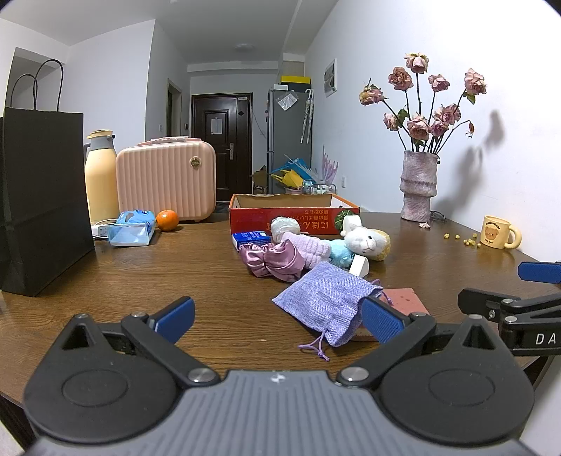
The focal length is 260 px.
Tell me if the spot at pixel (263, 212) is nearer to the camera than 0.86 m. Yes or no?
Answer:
Yes.
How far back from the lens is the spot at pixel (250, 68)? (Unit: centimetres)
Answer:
About 409.4 cm.
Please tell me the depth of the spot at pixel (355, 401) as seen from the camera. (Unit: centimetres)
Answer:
About 4.9 cm.
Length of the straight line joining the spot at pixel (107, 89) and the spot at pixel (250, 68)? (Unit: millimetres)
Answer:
About 2719 mm.
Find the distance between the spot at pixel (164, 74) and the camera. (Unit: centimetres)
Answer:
About 282.4 cm.
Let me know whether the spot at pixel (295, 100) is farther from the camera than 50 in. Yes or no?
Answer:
Yes.
